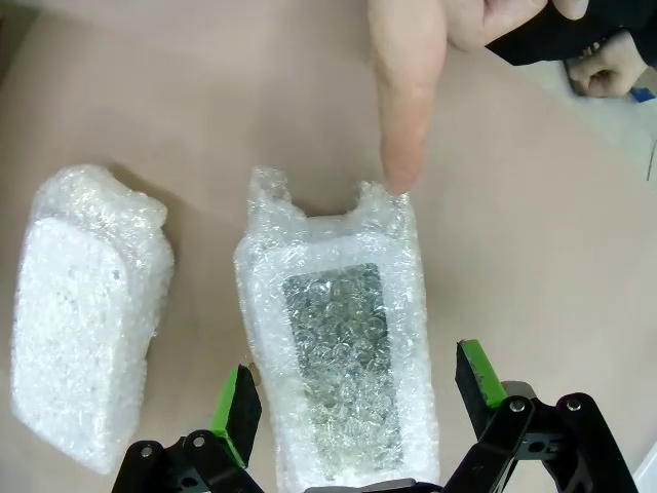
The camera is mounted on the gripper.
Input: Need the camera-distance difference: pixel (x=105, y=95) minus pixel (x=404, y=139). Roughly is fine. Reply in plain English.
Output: From the viewpoint, pixel (x=105, y=95) is farther than pixel (x=404, y=139) by approximately 8cm.
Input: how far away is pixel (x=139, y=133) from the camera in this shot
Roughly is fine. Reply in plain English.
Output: The range from the camera to pixel (x=139, y=133) is 19cm.
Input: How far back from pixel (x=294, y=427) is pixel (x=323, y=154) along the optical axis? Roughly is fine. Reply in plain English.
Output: Relative to the camera, pixel (x=323, y=154) is deeper than pixel (x=294, y=427) by 4cm.
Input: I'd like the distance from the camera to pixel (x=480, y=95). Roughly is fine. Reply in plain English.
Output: The depth at pixel (x=480, y=95) is 19cm.
